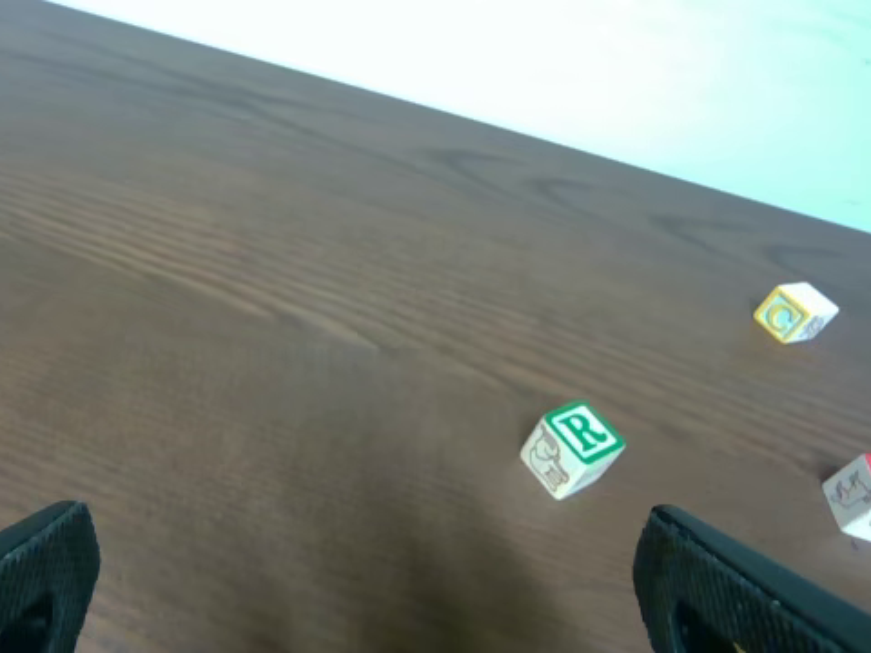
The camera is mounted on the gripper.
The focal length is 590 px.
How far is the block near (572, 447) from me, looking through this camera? The depth is 0.265 metres.
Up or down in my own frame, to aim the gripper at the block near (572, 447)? It's down in the gripper's frame.
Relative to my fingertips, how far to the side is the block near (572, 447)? Roughly 0.095 metres to the right.
